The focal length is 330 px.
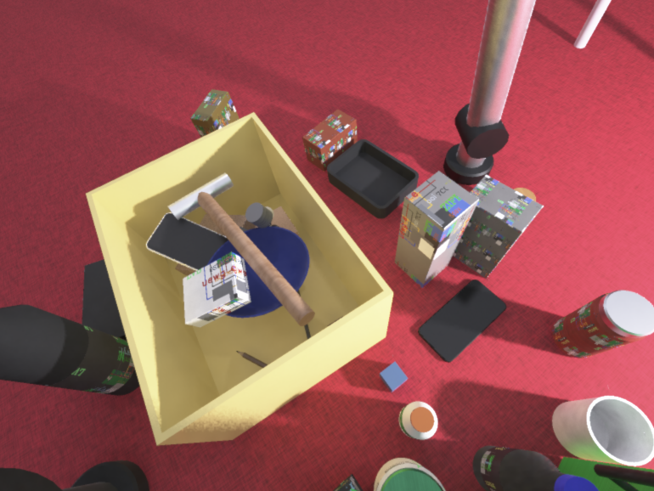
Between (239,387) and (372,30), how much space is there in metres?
1.099

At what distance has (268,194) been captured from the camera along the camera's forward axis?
0.749 meters

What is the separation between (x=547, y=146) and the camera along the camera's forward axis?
0.752 meters

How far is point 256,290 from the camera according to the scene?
532 mm

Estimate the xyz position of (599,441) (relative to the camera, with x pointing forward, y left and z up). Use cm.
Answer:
(48.3, -39.3, -28.2)

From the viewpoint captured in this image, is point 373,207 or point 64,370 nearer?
point 64,370

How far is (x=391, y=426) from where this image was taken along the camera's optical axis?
52.4 centimetres

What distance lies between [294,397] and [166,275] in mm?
339

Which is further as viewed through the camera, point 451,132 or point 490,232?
point 451,132

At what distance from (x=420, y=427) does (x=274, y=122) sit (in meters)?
0.768

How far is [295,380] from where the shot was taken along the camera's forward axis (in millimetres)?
467

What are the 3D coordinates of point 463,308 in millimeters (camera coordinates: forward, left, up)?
(591, -241, -111)

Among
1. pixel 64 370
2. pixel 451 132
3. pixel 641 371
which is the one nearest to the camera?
pixel 64 370

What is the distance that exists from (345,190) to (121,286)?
461 millimetres

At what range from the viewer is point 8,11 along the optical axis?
1.389 m

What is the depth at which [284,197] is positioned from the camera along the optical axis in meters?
0.749

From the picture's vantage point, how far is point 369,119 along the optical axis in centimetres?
85.6

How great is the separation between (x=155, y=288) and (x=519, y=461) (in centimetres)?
56.2

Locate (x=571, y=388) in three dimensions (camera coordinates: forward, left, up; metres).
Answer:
(0.522, -0.381, -0.223)

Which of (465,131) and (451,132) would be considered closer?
(465,131)

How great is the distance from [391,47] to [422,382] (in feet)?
3.049

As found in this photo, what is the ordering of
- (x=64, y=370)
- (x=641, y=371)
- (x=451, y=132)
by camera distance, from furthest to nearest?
(x=451, y=132)
(x=641, y=371)
(x=64, y=370)

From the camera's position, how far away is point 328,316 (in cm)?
61.7
